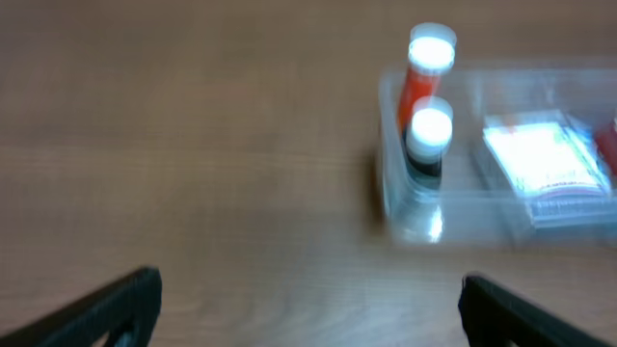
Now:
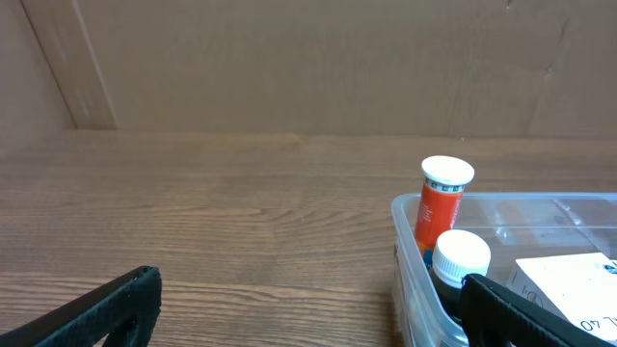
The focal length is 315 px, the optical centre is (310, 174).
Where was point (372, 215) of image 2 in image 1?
[365, 87]
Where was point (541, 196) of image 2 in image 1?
[519, 72]
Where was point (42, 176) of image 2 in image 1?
[34, 54]
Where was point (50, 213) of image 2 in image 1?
[59, 94]
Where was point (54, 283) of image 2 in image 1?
[89, 158]
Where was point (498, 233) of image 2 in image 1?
[474, 107]
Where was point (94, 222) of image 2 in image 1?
[104, 102]
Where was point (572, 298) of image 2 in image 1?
[521, 160]
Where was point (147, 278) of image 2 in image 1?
on the gripper
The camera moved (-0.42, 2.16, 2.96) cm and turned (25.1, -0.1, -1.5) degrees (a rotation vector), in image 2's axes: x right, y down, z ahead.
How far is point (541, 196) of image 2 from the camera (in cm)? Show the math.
Match in image 1: (519, 72)
Lens distortion: small
With the camera's turn undone = (519, 72) rotated by (-25.1, 0.1, 1.5) degrees = (513, 219)
Shift in x = 513 - 541 = -28 px
Pixels from centre = 513 - 310 = 203 px
Depth = (focal length * move right - pixels from centre * move ahead) / shift = (315 * (-0.42) - 203 * 2.96) / (-28) = (-132.3 - 600.88) / (-28) = -733.18 / (-28) = 26.2 cm
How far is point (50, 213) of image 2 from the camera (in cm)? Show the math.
Match in image 1: (59, 94)
Lens distortion: small
With the camera's turn undone = (59, 94) rotated by (-25.1, 0.1, 1.5) degrees = (65, 228)
Shift in x = 65 - 50 = 15 px
Pixels from centre = 65 - 310 = -245 px
Depth = (focal length * move right - pixels from centre * move ahead) / shift = (315 * (-0.42) - (-245) * 2.96) / 15 = (-132.3 - (-725.2)) / 15 = 592.9 / 15 = 39.5 cm
